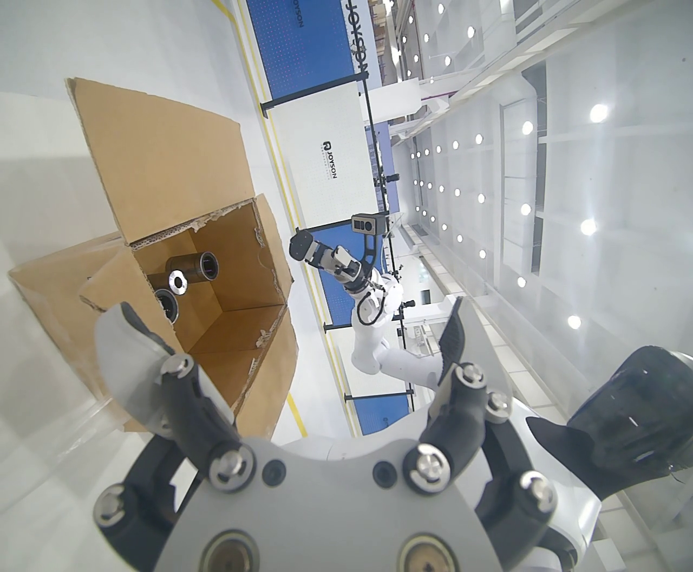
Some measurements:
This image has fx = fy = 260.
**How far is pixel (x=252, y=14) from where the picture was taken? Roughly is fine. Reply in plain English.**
From where the picture was taken, pixel (x=252, y=14) is about 2.4 m away.

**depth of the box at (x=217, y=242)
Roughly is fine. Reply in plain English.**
Looking through the camera, the box at (x=217, y=242) is about 0.5 m away.

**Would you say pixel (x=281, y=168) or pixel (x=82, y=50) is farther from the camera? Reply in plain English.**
Checking pixel (x=281, y=168) against pixel (x=82, y=50), the farther from the camera turns out to be pixel (x=281, y=168).

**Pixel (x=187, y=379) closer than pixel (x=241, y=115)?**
Yep

